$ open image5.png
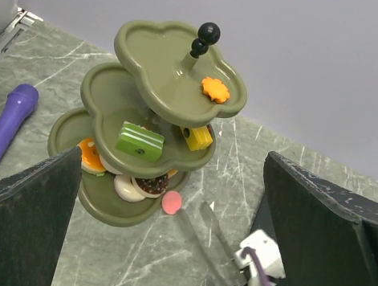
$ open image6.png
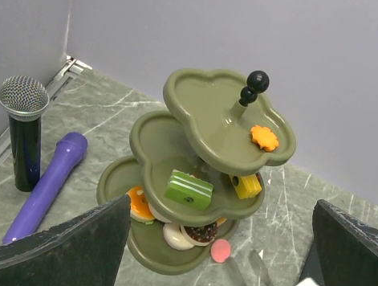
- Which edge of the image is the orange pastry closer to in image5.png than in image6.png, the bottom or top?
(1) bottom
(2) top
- (2)
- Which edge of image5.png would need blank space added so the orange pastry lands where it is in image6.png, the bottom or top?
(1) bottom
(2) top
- (2)
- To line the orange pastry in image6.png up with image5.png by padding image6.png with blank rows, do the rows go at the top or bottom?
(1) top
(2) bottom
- (2)
